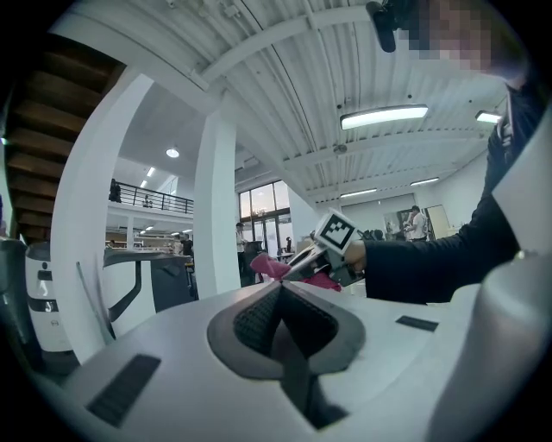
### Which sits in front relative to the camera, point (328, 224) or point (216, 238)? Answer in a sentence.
Measured from the camera, the closer of point (328, 224) and point (216, 238) is point (328, 224).

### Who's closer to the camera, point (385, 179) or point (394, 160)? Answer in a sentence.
Depth-wise, of point (385, 179) and point (394, 160), the nearer is point (394, 160).

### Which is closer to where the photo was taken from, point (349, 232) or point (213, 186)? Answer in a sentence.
Comparing point (349, 232) and point (213, 186), the smaller distance from the camera belongs to point (349, 232).

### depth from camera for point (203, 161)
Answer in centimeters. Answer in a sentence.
Point (203, 161) lies at roughly 92.9cm from the camera.

